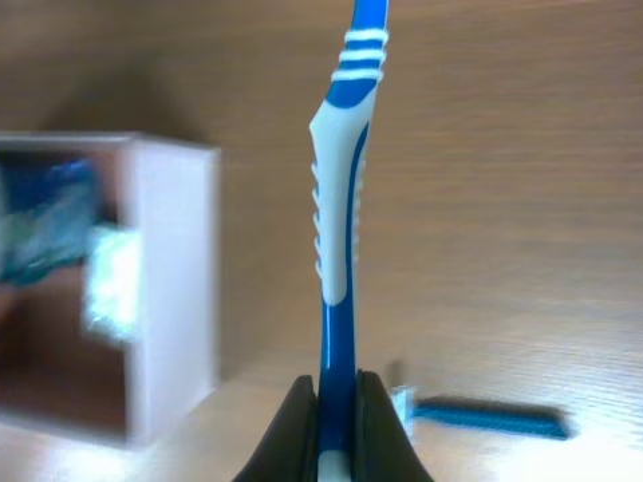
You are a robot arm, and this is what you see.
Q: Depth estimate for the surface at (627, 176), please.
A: 258 mm
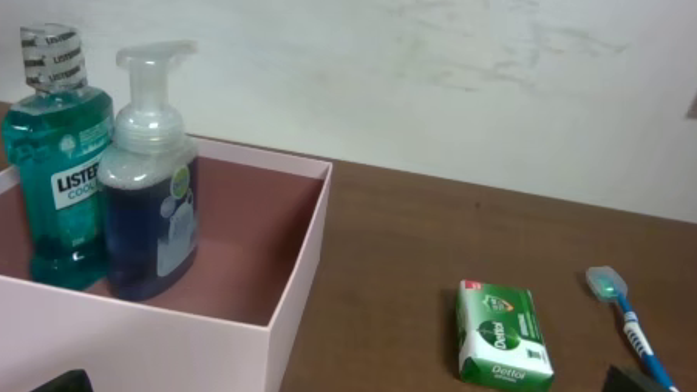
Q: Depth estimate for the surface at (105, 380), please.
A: 240 mm
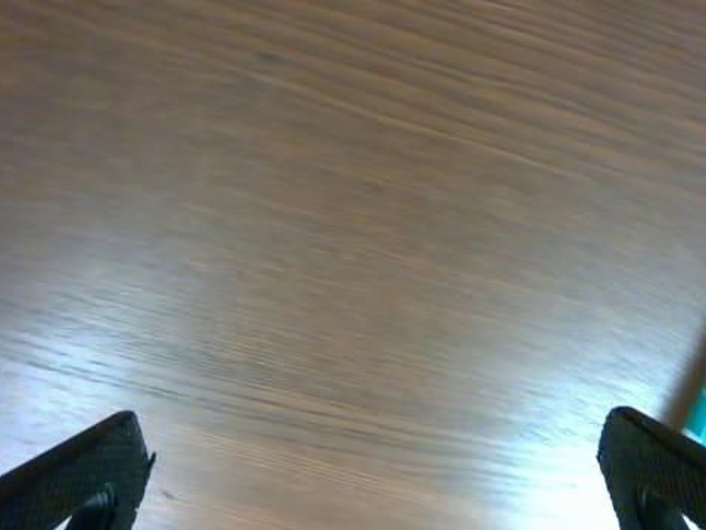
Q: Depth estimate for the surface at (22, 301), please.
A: 244 mm
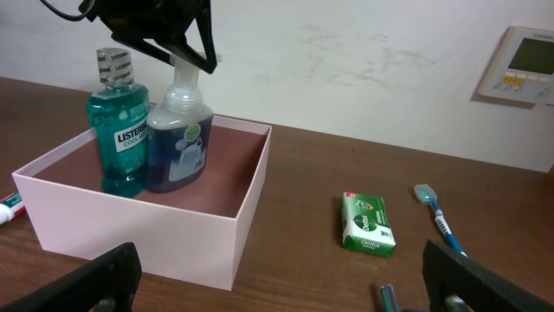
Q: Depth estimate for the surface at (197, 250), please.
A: 236 mm
